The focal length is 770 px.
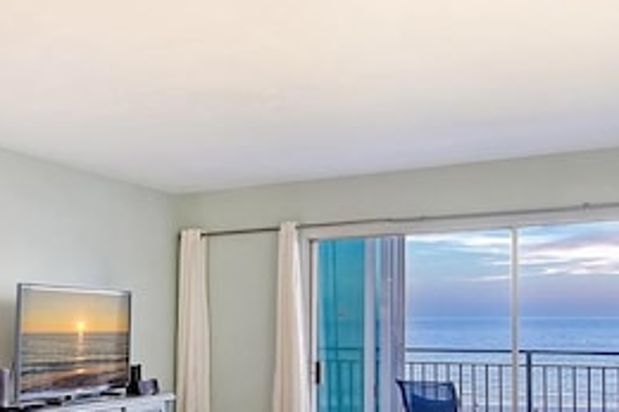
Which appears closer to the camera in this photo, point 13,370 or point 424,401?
point 13,370

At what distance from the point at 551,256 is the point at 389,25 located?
10.6 ft

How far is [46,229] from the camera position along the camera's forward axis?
5010 millimetres

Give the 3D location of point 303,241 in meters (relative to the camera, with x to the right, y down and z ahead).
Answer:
(-0.07, 0.29, 6.17)

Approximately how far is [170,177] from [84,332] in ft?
5.05

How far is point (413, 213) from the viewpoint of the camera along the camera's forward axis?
5.86 m

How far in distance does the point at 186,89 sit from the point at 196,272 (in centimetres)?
290

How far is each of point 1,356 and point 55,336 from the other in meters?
0.38

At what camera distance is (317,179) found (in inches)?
243

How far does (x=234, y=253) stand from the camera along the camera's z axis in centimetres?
638

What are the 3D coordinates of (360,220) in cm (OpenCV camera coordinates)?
(36, 13, 600)

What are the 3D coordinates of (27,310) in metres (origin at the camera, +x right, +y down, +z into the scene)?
(-1.64, 0.60, 4.28)

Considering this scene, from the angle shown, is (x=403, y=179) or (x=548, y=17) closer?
(x=548, y=17)

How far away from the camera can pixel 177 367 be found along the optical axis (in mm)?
6344

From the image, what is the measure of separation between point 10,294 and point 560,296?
3.89m

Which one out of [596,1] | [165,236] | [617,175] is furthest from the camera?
[165,236]

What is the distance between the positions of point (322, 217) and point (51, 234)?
2122 mm

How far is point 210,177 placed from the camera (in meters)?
5.93

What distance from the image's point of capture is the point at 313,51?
3.29 metres

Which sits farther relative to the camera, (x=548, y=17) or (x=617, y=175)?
(x=617, y=175)

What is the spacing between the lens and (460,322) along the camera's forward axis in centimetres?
656

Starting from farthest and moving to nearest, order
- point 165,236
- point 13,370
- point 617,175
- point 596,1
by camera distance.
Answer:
point 165,236 → point 617,175 → point 13,370 → point 596,1

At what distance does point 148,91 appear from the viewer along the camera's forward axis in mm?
3714
